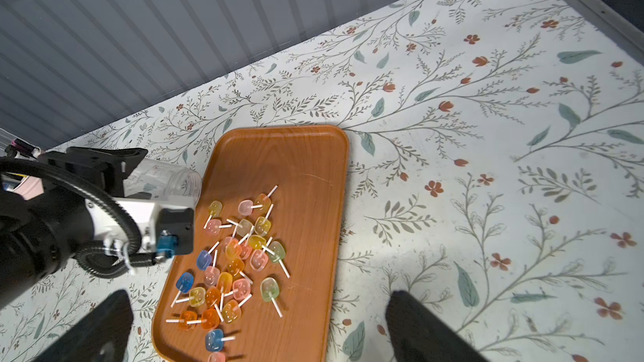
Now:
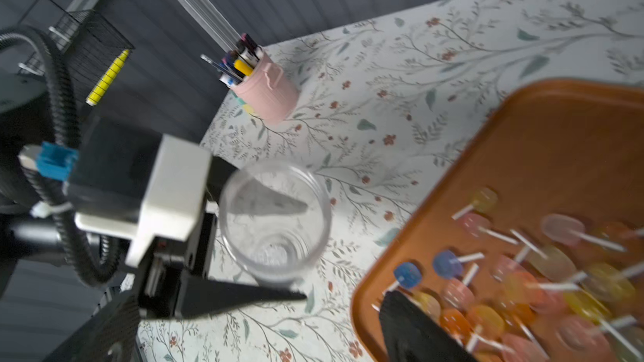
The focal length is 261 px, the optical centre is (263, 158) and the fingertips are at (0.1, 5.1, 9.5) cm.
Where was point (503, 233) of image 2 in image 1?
[225, 224]
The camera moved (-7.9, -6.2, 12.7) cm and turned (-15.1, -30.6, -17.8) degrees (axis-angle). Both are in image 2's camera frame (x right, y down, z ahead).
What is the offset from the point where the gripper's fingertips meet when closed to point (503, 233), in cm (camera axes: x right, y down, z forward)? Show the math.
Same point in image 1: (225, 224)
Lens distortion: small
Corrected for the turn = (225, 224) rotated by (15.1, 30.6, 17.8) degrees = (359, 162)
Parallax in x = 359 - 503 = -144 px
Pixels from centre = 359 - 263 = 96 px
Depth = (focal length * move right - pixels from centre * move ahead) / parallax = (261 * (-7.9) - 96 * 12.7) / (-144) = (-2061.9 - 1219.2) / (-144) = -3281.1 / (-144) = 22.8 cm
Right of the camera ≈ 21.2 cm
Down from the camera ≈ 6.2 cm
Offset = (right, down, depth) - fingertips = (21.2, 6.2, 22.8) - (0.1, 5.1, 9.5) = (21.1, 1.1, 13.3) cm
Is that point where the fingertips would close? no
